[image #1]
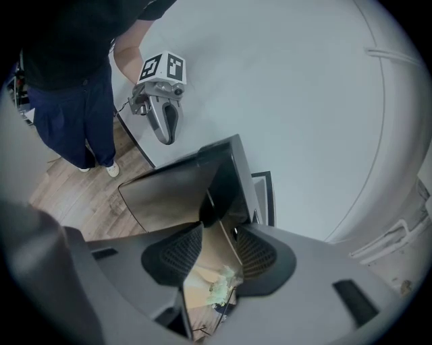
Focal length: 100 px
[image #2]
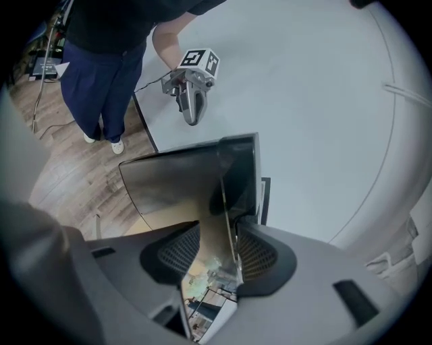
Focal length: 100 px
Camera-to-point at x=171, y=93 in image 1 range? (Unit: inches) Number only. 7.4
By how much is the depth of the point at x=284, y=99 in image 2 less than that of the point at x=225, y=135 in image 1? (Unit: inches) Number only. 8.9
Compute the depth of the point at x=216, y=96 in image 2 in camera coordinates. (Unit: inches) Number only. 21.9
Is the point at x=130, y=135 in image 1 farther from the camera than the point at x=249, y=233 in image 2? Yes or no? Yes
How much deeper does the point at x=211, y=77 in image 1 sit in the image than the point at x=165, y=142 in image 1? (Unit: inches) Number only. 9.3
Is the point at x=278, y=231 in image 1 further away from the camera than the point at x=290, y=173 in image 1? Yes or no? No
